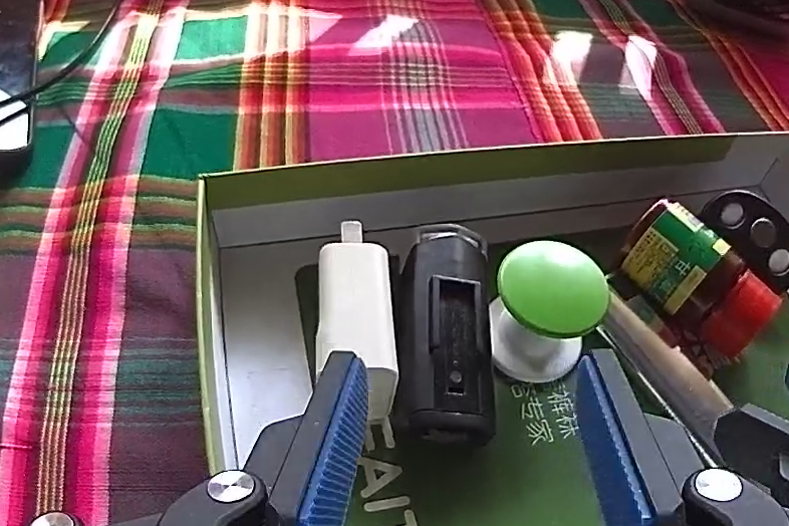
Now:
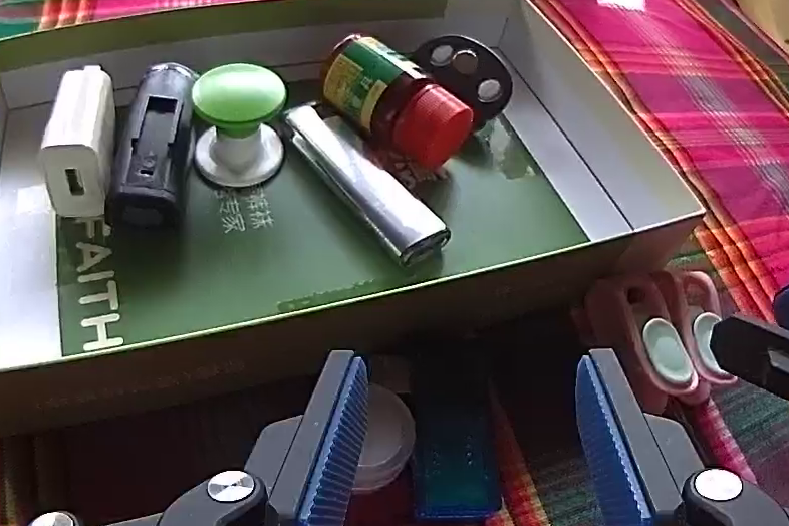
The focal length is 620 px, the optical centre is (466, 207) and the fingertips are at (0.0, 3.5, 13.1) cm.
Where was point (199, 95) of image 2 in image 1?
[511, 289]
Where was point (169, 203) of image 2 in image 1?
[483, 428]
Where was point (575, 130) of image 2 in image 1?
out of view
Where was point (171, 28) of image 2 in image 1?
[437, 171]
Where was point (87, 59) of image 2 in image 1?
[335, 205]
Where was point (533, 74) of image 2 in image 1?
out of view
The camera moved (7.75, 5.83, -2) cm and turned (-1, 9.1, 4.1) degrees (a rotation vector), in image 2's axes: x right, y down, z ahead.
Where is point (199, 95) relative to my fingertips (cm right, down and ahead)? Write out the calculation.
In image 1: (511, 289)
Lens distortion: too large to triangulate
Estimated depth: about 19.3 cm
Right of the camera: about -9.0 cm
Down from the camera: about -3.8 cm
Offset = (right, down, depth) - fingertips = (-9.0, -3.8, 19.3) - (0.0, 3.5, 13.1) = (-9.0, -7.3, 6.2) cm
Between the fingers? no
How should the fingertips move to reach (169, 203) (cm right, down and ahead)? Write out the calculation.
In image 1: (483, 428)
Lens distortion: too large to triangulate
Estimated depth: about 17.8 cm
Right of the camera: about -9.3 cm
Down from the camera: about -0.1 cm
Offset = (right, down, depth) - fingertips = (-9.3, -0.1, 17.8) - (0.0, 3.5, 13.1) = (-9.3, -3.6, 4.7) cm
Between the fingers? no
